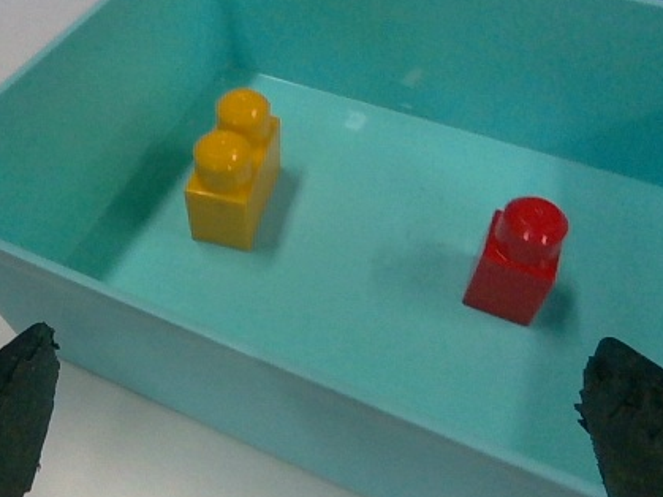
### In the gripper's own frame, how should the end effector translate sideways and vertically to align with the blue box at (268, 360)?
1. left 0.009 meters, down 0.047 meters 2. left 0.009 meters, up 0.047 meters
1. left 0.009 meters, down 0.047 meters

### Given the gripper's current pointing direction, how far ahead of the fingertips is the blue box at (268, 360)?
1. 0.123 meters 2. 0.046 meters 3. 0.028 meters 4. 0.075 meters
2. 0.046 meters

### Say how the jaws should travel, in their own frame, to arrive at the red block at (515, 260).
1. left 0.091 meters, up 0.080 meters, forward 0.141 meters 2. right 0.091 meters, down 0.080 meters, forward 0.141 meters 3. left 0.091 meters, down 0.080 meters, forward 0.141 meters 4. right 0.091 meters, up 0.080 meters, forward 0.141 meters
2. right 0.091 meters, down 0.080 meters, forward 0.141 meters

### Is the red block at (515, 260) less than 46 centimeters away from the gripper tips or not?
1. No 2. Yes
2. Yes

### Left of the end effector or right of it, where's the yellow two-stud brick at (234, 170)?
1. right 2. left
2. left

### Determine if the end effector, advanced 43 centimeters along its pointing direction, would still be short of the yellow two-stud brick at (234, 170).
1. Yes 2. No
2. No

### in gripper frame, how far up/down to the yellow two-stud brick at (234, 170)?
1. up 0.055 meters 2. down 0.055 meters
2. down 0.055 meters

